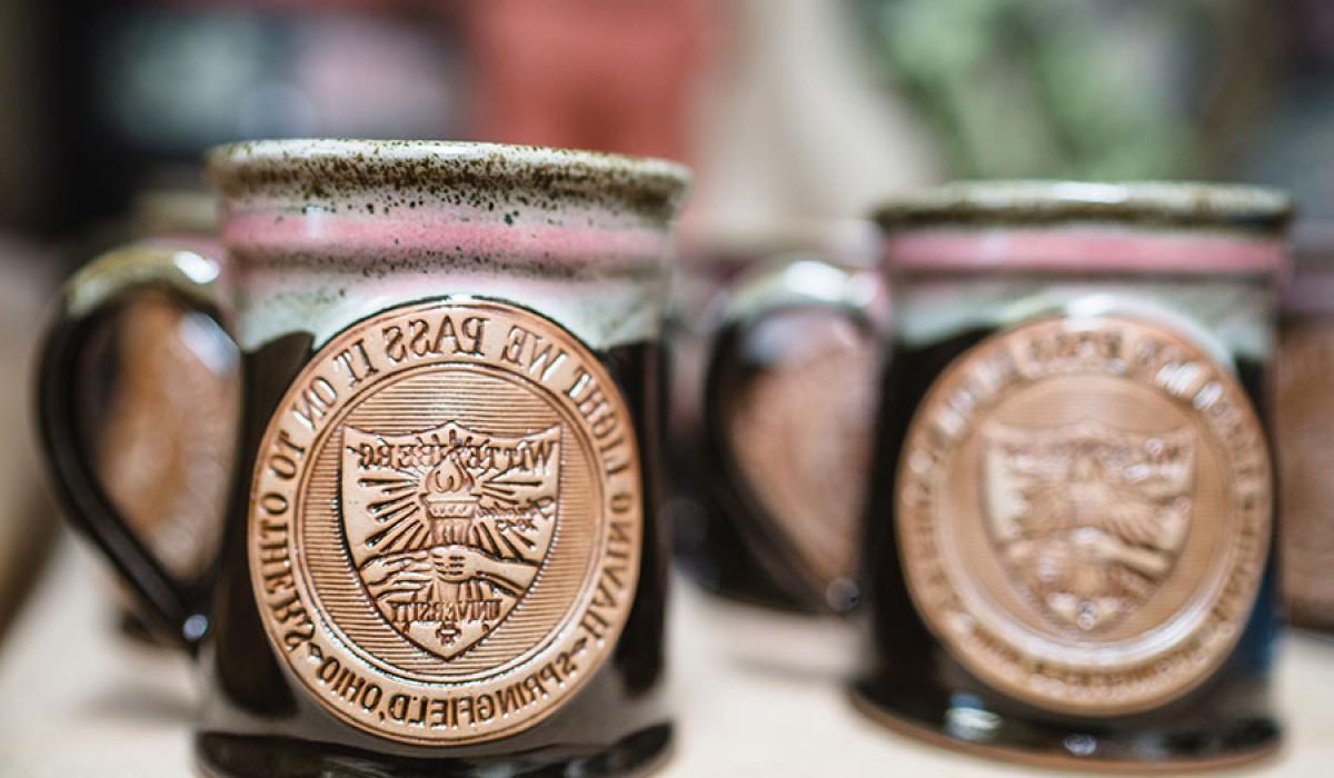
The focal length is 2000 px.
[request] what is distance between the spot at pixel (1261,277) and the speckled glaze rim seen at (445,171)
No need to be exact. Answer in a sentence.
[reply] The direct distance between the spot at pixel (1261,277) and the speckled glaze rim seen at (445,171) works out to 16cm.
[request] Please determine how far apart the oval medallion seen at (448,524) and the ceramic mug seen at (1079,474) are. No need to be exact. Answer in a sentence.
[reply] The estimated distance from the ceramic mug seen at (1079,474) to the oval medallion seen at (448,524) is 12cm.
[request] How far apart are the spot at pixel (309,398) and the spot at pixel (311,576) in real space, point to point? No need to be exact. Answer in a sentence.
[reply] The spot at pixel (309,398) and the spot at pixel (311,576) are 3cm apart.
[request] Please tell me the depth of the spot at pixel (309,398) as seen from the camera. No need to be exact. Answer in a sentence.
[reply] The camera is separated from the spot at pixel (309,398) by 35cm.
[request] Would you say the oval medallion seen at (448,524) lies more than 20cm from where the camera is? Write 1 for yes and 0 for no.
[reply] 1
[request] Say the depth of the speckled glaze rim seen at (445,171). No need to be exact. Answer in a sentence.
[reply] The depth at the speckled glaze rim seen at (445,171) is 35cm.
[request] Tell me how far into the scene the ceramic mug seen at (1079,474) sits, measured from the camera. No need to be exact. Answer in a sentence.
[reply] From where the picture was taken, the ceramic mug seen at (1079,474) is about 38cm away.
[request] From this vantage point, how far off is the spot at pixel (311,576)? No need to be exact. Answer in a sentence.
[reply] The z-distance from the camera to the spot at pixel (311,576) is 35cm.
